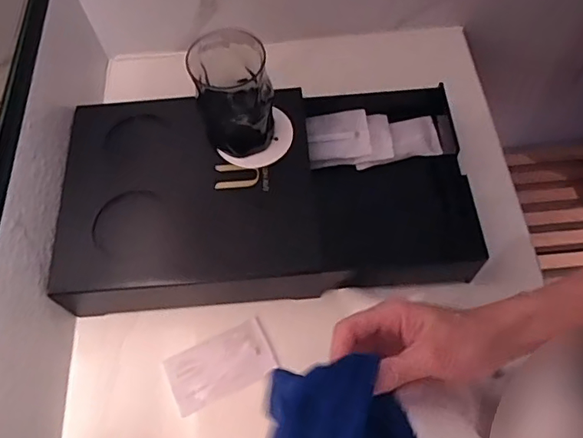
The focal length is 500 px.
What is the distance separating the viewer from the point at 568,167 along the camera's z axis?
977 mm

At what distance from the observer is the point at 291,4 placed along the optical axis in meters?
0.655

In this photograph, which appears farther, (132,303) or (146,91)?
(146,91)

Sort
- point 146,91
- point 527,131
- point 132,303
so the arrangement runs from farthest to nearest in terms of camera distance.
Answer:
point 527,131
point 146,91
point 132,303

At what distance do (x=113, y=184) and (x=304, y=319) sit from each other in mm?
243

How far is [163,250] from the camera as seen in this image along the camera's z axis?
1.604 feet

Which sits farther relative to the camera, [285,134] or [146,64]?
[146,64]

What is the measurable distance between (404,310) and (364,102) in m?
0.308

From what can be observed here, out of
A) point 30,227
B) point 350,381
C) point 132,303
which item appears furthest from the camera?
point 132,303

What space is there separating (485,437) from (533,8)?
59.0 centimetres

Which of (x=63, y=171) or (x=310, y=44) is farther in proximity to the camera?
(x=310, y=44)

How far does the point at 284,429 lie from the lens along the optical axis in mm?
313

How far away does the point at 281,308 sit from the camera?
0.523 meters

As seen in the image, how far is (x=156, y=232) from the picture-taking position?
49.8 cm

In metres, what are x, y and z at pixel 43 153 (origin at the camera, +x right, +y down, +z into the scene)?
(-0.244, -0.065, 0.494)

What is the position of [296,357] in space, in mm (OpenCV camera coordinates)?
(5, 139, 505)

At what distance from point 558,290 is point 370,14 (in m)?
0.469

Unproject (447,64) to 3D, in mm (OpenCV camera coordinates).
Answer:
(212, -210, 683)

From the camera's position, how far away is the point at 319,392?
1.038ft

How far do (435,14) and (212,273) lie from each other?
18.66 inches

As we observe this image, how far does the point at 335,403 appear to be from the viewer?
319 millimetres

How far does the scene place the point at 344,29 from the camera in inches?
27.56

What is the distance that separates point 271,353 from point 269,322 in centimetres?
3.1
